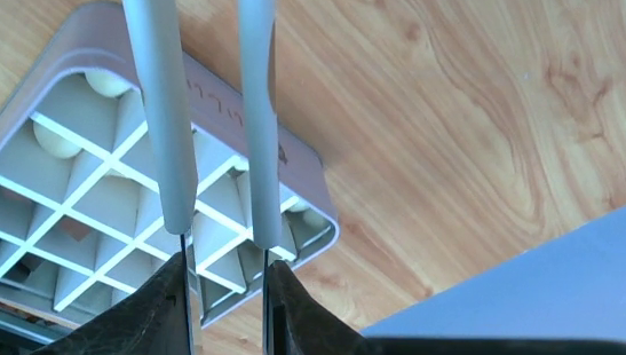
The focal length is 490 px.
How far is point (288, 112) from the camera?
0.979 feet

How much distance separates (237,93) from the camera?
0.279m

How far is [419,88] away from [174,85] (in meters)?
0.215

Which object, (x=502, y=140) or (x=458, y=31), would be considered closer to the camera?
(x=458, y=31)

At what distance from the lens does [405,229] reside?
40.1 centimetres

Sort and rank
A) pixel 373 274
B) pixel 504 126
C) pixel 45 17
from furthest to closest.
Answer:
pixel 373 274 > pixel 504 126 > pixel 45 17

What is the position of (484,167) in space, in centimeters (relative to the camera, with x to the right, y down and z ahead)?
(11.9, -0.6, 36.6)

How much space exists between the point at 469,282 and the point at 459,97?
26.2cm

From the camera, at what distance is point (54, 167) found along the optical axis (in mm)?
245

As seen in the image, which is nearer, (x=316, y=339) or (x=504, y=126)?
(x=316, y=339)

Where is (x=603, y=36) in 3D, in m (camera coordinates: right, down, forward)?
(0.163, -0.079, 0.305)

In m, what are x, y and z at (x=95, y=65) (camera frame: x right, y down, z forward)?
(-0.088, -0.045, 0.191)

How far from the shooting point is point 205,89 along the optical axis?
0.825ft

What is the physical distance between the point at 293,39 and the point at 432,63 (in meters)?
0.083

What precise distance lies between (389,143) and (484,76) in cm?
6.8

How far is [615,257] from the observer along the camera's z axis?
0.460 m

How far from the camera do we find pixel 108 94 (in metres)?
0.238

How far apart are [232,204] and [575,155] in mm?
250

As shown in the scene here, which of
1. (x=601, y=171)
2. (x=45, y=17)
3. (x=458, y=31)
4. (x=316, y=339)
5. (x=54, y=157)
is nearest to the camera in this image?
(x=316, y=339)

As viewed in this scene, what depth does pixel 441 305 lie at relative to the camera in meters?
0.520

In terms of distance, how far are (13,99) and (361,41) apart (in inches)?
7.38

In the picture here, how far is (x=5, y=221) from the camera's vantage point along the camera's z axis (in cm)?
25.1

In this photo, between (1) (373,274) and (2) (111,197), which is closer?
(2) (111,197)
